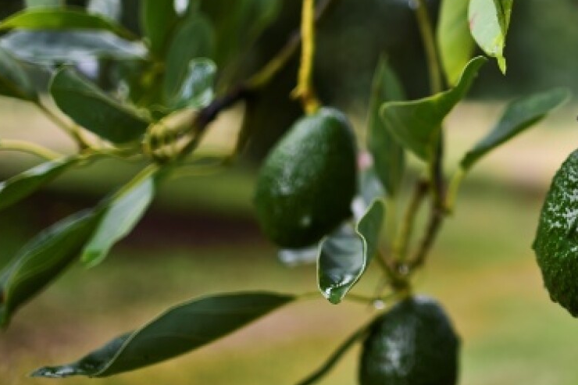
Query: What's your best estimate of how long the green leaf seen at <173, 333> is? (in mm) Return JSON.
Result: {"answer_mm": 157}
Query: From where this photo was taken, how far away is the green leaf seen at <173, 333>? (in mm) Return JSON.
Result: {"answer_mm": 730}
